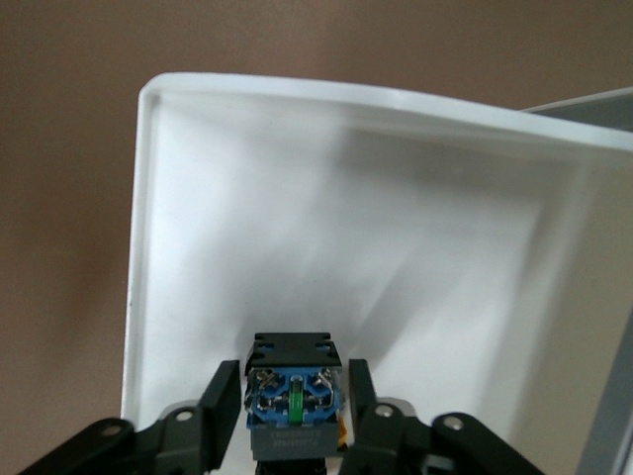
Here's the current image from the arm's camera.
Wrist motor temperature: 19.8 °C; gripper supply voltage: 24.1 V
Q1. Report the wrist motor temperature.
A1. 19.8 °C

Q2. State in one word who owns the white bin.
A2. Unknown

Q3. How far into the scene is point (x=25, y=160), counting from the camera? No need to be exact. Tell me briefly.
A3. Somewhere near 33 cm.

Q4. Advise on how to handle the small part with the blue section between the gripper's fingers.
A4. Grip it gently by its sides and avoid pressing on the exposed metal parts.

Q5. Would you say the point at (x=293, y=397) lies more than 6 cm from where the camera is? Yes or no?
A5. Yes.

Q6. Point (x=59, y=385) vs point (x=352, y=405): is the first one nearer the camera? Yes or no?
A6. No.

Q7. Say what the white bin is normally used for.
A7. Holding or storing items

Q8. What is the distance between the point at (x=293, y=397) and point (x=25, y=160), measured point to point? No need to be exact. Tell me briefly.
A8. Estimated: 34 cm.

